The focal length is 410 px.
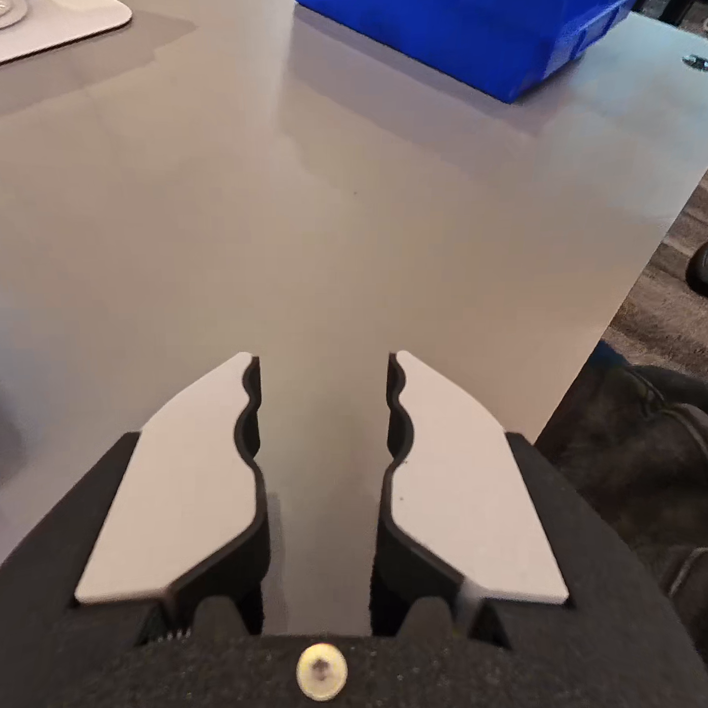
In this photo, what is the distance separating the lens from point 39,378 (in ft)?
0.623

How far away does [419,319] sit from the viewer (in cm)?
24.4

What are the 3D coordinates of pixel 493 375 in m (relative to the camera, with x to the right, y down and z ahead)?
(0.074, 0.014, 0.229)

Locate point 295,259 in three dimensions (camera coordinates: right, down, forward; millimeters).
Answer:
(-38, -57, 258)

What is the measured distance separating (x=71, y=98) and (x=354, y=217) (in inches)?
9.66

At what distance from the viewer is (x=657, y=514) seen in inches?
10.77

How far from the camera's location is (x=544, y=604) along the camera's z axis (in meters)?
0.059

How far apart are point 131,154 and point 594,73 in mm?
452

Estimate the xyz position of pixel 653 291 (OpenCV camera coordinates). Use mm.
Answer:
(930, -183, 1378)

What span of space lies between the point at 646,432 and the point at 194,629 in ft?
1.120

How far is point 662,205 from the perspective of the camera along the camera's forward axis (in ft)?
1.112

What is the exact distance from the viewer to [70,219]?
25.1cm

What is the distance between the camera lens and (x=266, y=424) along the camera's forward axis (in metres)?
0.194

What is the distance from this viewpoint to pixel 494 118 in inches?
15.06

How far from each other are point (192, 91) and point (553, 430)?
403mm

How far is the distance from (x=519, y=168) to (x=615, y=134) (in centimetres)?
11.8

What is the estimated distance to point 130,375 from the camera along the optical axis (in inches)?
7.80
